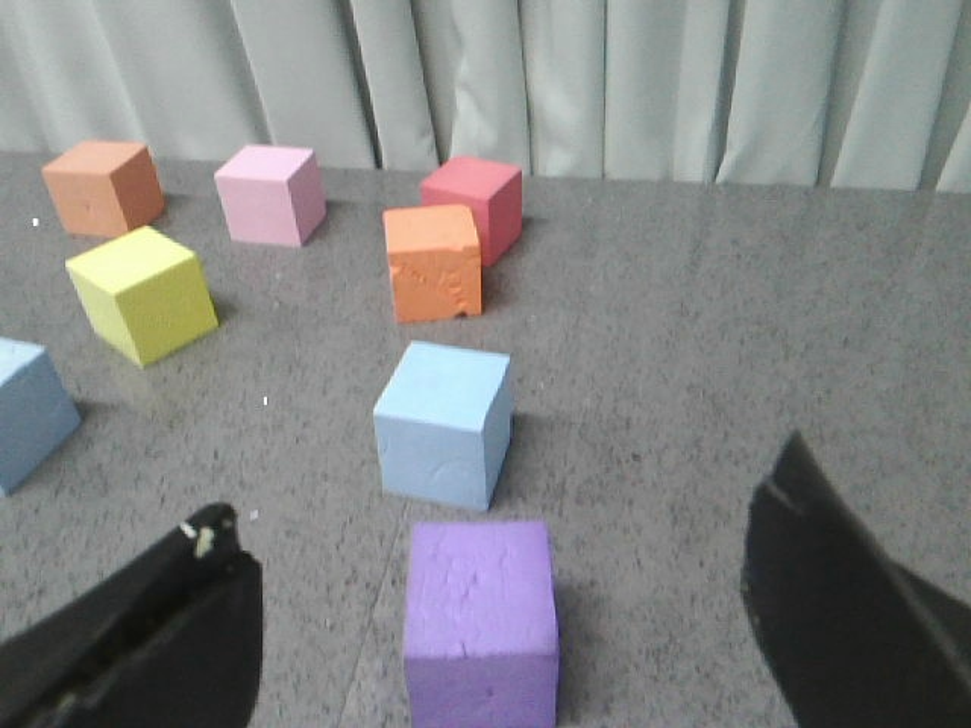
Is moving the gripper left a move toward the smoother block @ 443,410? Write 1 for yes and 0 for no. 1
Is the purple cube @ 480,621 more than 31 centimetres from the gripper's fingertips in a straight line? Write 1 for yes and 0 for no. 0
Vertically in the image, from the purple cube @ 480,621 to the smoother block @ 443,410: up or down? up
In the direction the gripper is pointing, would moving 20 centimetres leave the fingertips short of the smoother block @ 443,410? Write 1 for yes and 0 for no. 1
